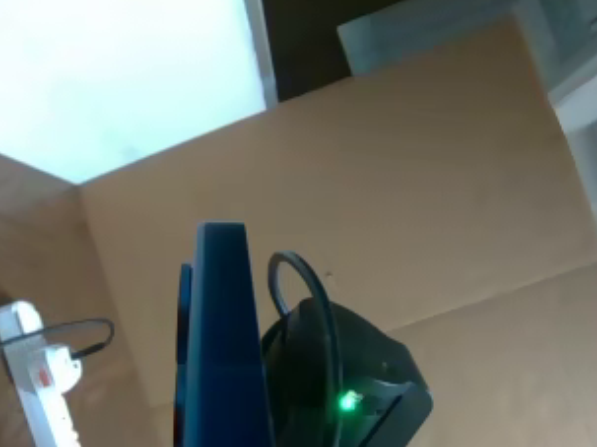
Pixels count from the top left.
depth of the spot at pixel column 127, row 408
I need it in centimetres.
94.2
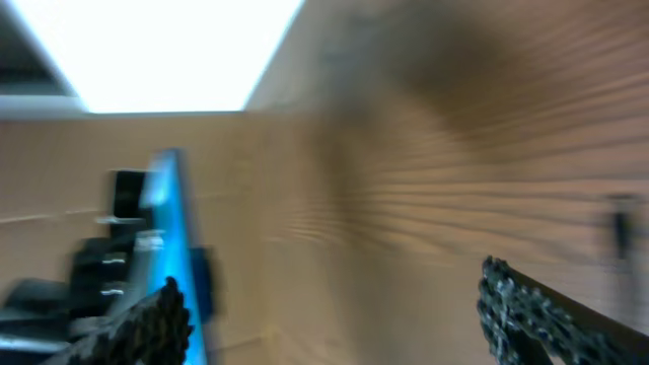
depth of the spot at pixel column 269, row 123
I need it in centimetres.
65.4
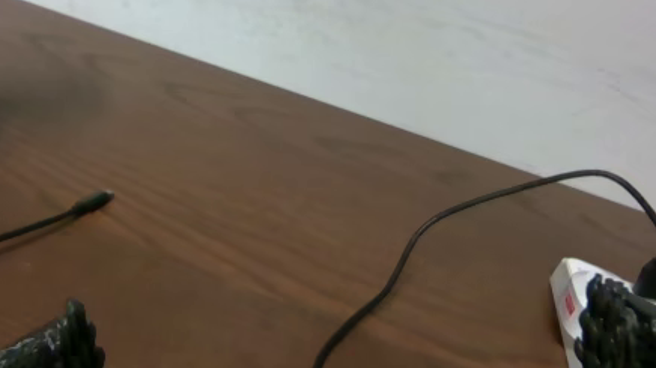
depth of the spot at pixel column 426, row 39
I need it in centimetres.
54.6
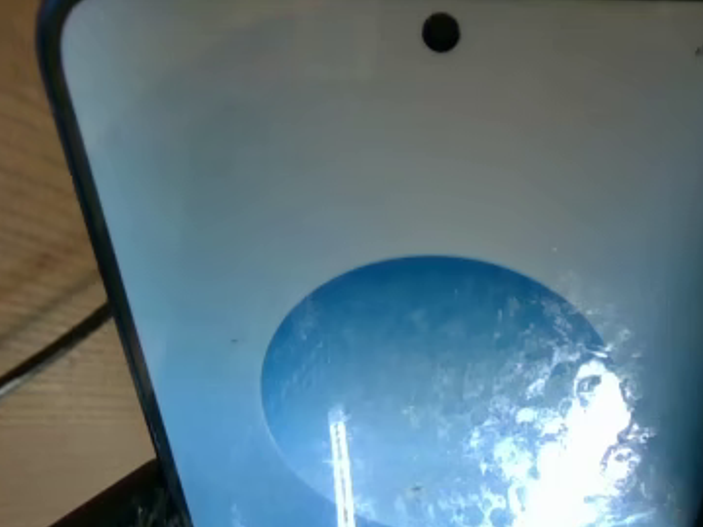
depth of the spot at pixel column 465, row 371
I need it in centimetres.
7.2
